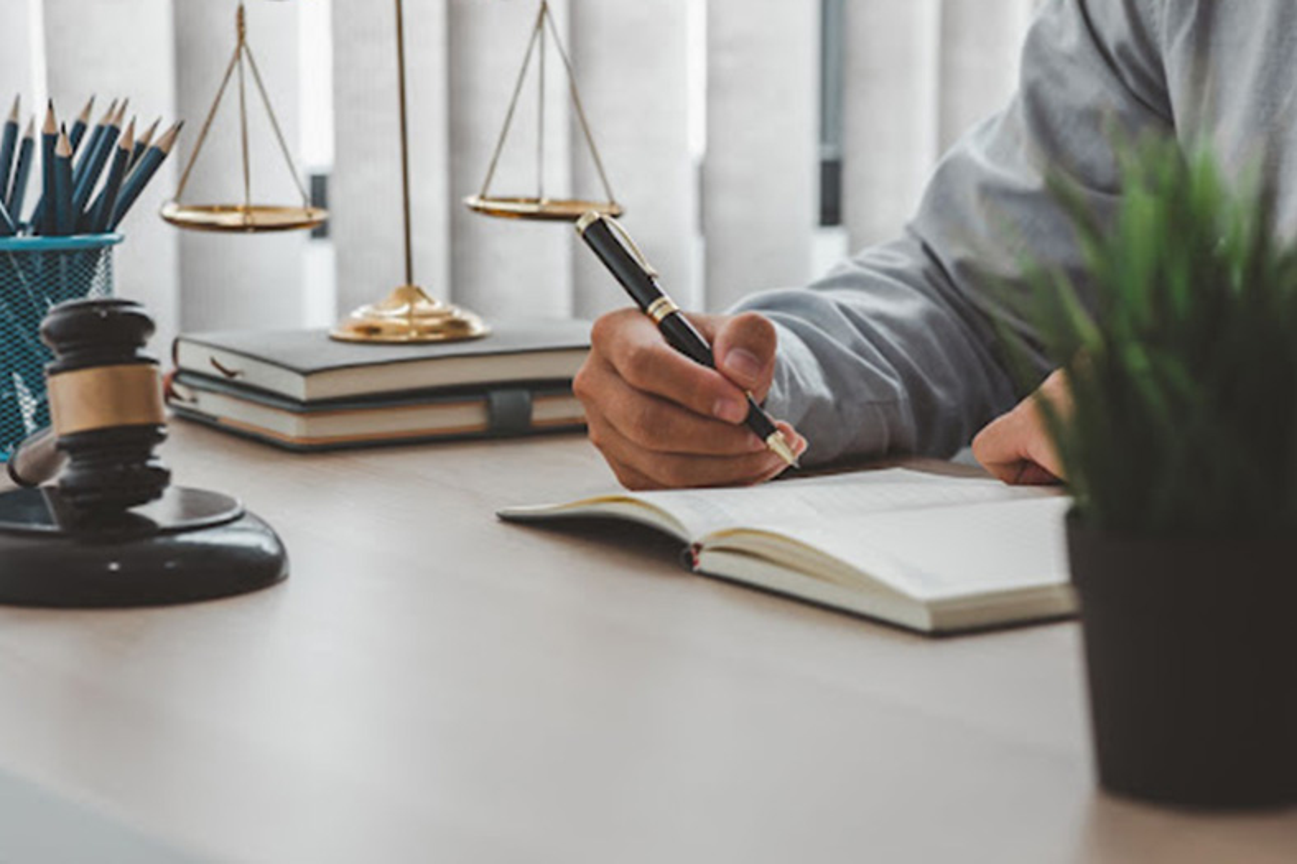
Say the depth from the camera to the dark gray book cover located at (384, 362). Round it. ~1.6 metres.
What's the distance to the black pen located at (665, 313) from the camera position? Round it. ~1.5 metres.
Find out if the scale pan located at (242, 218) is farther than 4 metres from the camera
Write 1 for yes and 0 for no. 0
